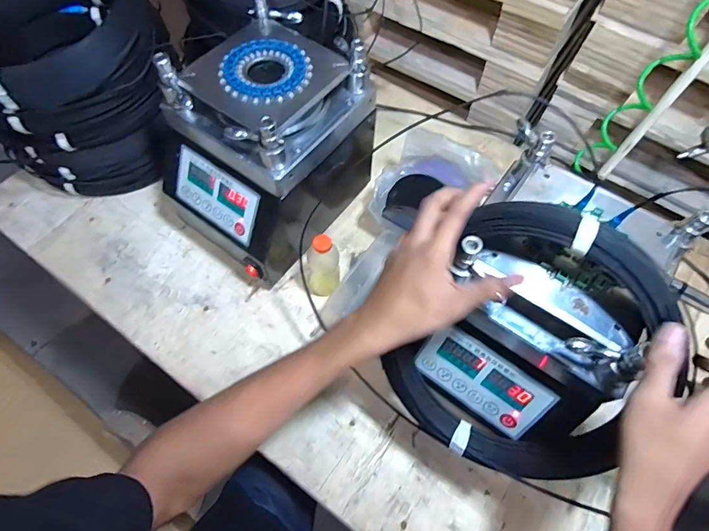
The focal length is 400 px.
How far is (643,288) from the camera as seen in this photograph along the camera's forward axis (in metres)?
0.340

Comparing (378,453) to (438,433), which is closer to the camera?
(438,433)

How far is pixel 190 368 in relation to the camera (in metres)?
0.629

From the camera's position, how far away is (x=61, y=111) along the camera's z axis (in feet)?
1.916

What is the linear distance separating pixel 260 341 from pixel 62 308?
3.981 feet

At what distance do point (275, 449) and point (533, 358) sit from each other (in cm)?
37.2

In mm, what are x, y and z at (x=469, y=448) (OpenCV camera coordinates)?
(133, 211, 461)

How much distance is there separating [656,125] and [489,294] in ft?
2.312

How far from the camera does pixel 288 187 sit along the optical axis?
1.733 feet

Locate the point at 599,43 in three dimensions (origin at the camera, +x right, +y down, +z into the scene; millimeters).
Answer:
(435, -394, 710)

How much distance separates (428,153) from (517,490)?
1.711 ft

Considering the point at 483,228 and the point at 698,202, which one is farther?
the point at 698,202

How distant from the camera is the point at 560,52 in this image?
88.1cm

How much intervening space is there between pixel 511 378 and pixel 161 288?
1.854 ft

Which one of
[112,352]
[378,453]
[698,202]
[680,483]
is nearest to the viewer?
[680,483]

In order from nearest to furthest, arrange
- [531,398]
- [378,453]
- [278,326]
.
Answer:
[531,398]
[378,453]
[278,326]

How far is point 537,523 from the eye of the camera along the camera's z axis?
1.740 feet

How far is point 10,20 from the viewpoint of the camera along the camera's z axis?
68.0 centimetres

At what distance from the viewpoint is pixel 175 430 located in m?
0.366

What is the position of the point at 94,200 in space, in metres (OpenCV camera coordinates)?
(-0.495, -0.124, 0.774)

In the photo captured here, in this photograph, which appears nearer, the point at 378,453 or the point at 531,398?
the point at 531,398

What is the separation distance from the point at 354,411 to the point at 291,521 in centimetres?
18.8

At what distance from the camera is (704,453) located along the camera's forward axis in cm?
29.1
